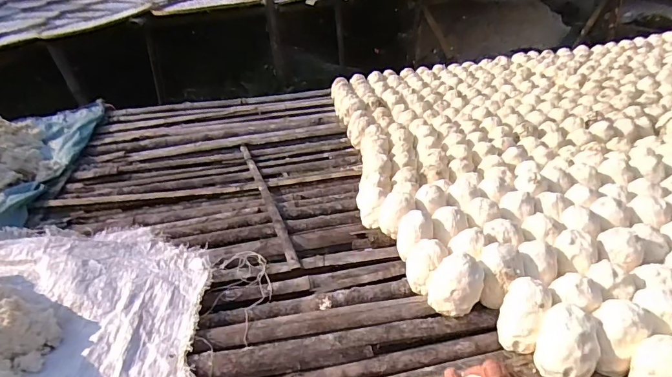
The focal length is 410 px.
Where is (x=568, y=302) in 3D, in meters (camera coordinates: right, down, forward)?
(0.368, 0.181, 0.654)

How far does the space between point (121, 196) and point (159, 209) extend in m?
0.14

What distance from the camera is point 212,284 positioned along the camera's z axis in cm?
83.2

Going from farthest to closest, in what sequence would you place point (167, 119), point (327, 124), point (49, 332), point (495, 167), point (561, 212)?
point (167, 119) > point (327, 124) > point (495, 167) > point (561, 212) > point (49, 332)

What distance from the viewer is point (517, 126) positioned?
120.9cm

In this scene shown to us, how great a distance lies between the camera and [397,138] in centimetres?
122.3

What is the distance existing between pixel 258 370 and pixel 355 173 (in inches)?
26.85

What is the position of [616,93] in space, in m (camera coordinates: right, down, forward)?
(0.917, -0.311, 1.348)

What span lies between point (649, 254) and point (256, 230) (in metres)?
0.80

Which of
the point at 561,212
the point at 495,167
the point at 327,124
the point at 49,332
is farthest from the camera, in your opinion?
the point at 327,124

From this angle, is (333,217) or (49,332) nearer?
(49,332)

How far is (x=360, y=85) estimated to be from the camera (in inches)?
65.21

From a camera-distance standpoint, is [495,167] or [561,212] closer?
[561,212]

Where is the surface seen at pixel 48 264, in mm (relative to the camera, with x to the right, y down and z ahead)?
(-608, 162, 874)

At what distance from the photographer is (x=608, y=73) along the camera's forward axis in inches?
59.76

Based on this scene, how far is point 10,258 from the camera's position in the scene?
2.957ft

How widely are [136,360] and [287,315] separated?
0.843ft

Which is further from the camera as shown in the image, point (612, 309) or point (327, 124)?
point (327, 124)

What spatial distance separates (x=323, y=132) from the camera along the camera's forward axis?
149.9 cm

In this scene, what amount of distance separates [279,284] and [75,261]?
0.45m

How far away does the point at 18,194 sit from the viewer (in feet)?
3.72

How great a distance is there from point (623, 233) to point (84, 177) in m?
1.41

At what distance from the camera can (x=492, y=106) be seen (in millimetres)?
1354
